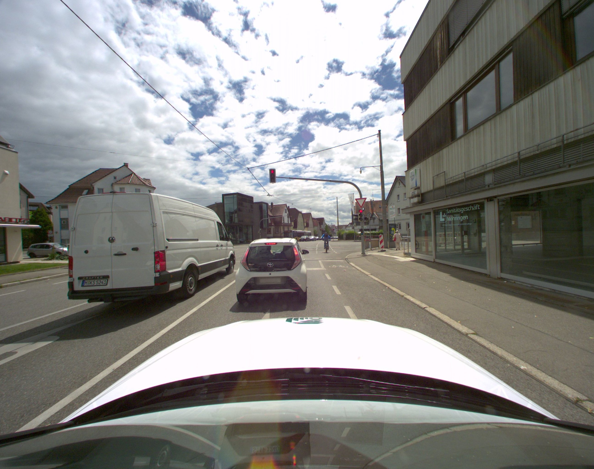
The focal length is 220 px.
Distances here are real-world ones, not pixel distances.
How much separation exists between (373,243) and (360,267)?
12.6 metres

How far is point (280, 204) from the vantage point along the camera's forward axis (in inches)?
2609

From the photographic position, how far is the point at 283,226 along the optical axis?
209 ft

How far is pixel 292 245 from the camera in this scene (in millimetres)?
5213

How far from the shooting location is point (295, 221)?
2986 inches

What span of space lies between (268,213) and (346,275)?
180 feet

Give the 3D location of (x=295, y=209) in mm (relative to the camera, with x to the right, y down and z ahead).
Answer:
(-1998, -8370, 79639)

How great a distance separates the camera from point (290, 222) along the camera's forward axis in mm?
69022

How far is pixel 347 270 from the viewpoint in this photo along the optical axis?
9.44m

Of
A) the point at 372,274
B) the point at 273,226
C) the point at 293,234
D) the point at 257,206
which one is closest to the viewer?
the point at 372,274

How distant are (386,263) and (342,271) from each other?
8.22 ft

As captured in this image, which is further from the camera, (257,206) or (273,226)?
(273,226)

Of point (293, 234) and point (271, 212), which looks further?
point (271, 212)

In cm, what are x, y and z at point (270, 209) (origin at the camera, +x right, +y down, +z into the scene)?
(-914, -696, 6597)

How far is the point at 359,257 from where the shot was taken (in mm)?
13309

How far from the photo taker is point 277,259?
4.95 meters

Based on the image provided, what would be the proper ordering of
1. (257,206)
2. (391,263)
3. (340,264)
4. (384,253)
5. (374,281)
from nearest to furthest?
(374,281) < (391,263) < (340,264) < (384,253) < (257,206)

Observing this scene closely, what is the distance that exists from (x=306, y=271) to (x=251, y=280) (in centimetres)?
121

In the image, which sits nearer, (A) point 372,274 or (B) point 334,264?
(A) point 372,274

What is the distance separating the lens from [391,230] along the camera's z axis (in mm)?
24096

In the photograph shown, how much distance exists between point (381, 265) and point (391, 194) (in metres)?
42.7

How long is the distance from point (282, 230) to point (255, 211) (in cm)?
1517

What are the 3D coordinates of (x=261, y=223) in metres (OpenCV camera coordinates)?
(-9.28, -2.14, 52.19)
